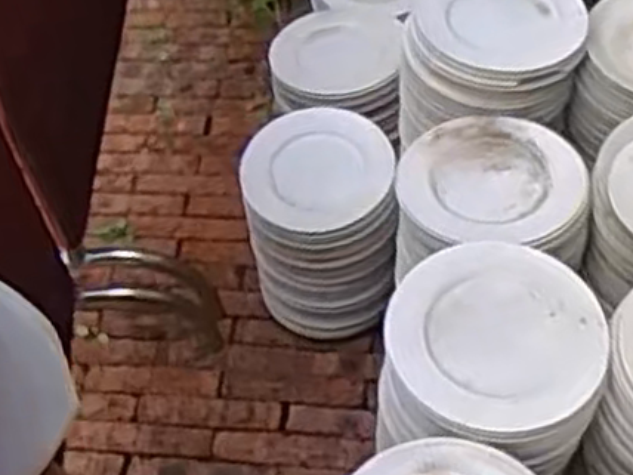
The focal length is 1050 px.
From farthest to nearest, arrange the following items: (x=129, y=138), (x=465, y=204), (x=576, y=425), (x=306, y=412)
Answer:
(x=129, y=138) → (x=306, y=412) → (x=465, y=204) → (x=576, y=425)

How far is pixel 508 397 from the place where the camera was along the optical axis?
42.51 inches

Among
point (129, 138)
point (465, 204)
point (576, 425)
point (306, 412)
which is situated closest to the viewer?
point (576, 425)

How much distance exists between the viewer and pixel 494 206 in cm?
127.0

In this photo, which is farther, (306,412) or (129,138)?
(129,138)

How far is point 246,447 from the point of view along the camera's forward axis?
1600 mm

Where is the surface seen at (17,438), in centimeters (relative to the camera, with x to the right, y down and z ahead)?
(-9.9, 6.7, 35.0)

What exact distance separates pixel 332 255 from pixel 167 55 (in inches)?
31.23

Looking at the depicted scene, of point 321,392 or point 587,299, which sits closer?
point 587,299

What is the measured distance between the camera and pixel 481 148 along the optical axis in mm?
1322

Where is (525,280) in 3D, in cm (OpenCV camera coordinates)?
(22.8, 4.7, 114.2)

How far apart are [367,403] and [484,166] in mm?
499

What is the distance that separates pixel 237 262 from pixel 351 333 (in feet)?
0.878

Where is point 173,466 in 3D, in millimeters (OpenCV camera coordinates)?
(-216, 346, 1591)

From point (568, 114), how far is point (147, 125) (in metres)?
0.922

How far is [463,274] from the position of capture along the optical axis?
1.156 meters

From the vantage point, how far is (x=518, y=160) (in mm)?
1306

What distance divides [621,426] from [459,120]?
1.487ft

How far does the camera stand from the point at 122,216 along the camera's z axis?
75.71 inches

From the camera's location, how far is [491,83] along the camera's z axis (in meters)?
1.369

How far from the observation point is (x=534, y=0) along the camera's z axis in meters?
1.396

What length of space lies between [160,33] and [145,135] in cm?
29.8

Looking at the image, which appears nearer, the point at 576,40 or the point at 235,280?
the point at 576,40
